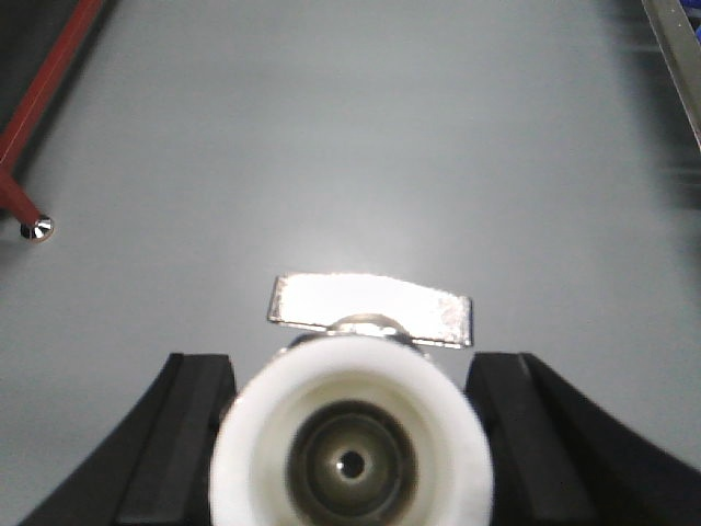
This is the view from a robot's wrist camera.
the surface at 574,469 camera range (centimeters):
9
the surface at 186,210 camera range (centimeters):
140
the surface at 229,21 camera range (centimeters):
184
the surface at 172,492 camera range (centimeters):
8
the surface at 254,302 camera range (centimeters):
125
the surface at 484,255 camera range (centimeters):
134
